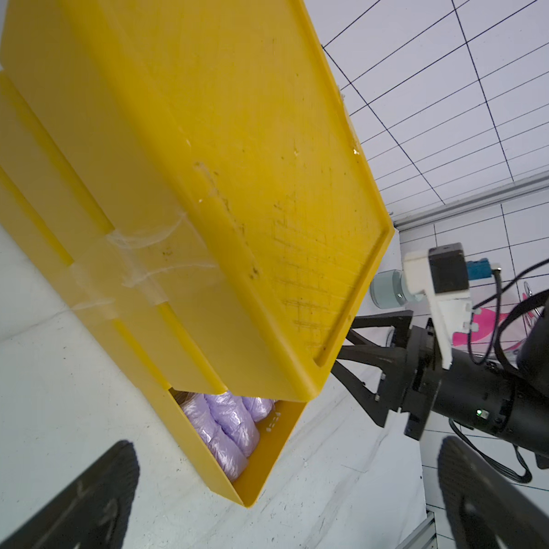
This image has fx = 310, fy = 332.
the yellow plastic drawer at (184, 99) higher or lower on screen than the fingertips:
higher
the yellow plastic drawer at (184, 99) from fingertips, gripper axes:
left by 4.1 cm, up by 9.1 cm, forward by 9.1 cm
